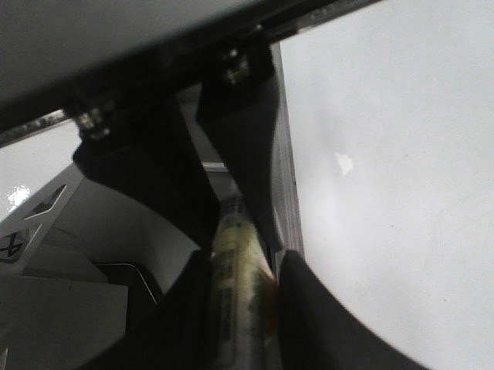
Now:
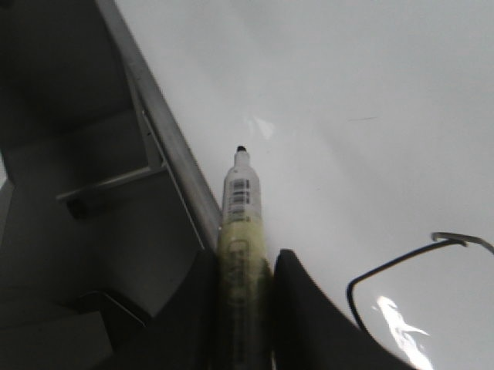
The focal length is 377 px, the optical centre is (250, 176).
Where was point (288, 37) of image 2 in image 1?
[452, 92]
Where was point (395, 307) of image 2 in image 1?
out of view
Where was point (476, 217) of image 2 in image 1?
out of view
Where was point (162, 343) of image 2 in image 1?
on the gripper
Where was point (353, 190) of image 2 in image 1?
[484, 306]
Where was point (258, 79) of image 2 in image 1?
[398, 128]
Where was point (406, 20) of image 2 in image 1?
out of view
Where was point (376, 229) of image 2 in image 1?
out of view
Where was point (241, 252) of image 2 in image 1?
moved
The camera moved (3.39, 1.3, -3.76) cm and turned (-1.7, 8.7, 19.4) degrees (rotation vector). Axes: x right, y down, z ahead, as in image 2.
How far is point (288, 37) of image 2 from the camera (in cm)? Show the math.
In image 1: (452, 92)
Lens distortion: small
Without the rotation = (452, 92) rotated by (1.7, -8.7, -19.4) degrees = (348, 36)
Parallax in x = 348 − 288 = 60 px
Pixels from centre = 348 − 250 = 98 px
Depth = (focal length × move right − pixels from centre × move ahead) / parallax = (377 × 3.39 − 98 × (-3.76)) / 60 = (1278.03 − (-368.48)) / 60 = 1646.51 / 60 = 27.4 cm
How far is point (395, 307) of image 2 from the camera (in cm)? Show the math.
In image 1: out of view, so can't triangulate
Estimated depth ≈ 22.8 cm
